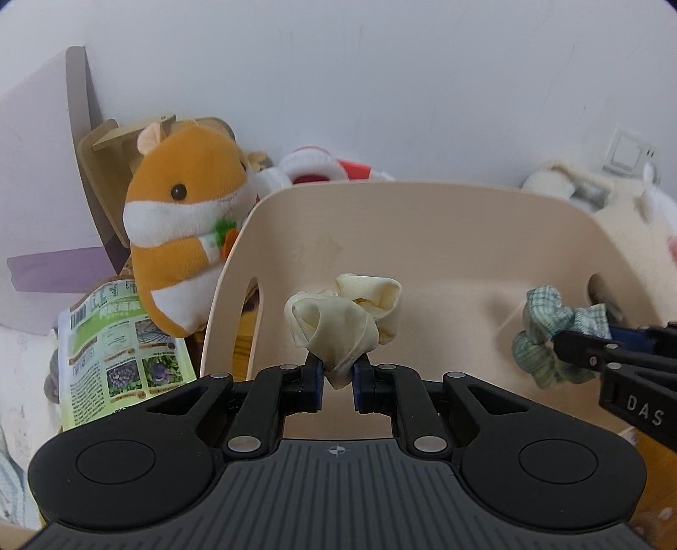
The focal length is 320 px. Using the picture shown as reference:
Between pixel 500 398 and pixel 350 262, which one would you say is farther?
pixel 350 262

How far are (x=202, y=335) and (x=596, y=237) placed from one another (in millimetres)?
382

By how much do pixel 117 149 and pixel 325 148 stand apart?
0.289 meters

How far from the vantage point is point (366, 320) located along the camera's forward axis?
0.129m

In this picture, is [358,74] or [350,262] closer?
[350,262]

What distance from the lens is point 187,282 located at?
0.687 feet

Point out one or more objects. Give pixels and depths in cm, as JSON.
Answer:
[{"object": "beige plastic basket", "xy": [423, 220], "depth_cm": 25.6}, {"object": "green scrunchie", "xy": [546, 344], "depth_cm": 17.5}, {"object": "cream scrunchie", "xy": [343, 322], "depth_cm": 12.5}, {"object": "green printed packet", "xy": [114, 351], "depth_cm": 22.7}, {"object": "orange hamster plush", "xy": [186, 237], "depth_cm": 20.3}]

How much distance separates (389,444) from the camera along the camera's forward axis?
61 millimetres

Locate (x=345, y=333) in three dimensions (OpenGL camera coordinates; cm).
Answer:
(0.3, -2.3, -12.6)

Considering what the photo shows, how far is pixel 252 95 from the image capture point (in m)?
0.333

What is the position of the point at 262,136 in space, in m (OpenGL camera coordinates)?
(-0.098, 0.183, -0.375)

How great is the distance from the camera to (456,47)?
0.920 ft

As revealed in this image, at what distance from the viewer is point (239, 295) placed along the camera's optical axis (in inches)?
7.47

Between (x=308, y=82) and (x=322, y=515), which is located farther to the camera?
(x=308, y=82)

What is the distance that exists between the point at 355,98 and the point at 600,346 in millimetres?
355

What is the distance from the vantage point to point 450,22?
0.846 feet

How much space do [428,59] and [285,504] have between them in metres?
0.406

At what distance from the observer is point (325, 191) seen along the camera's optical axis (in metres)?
0.236
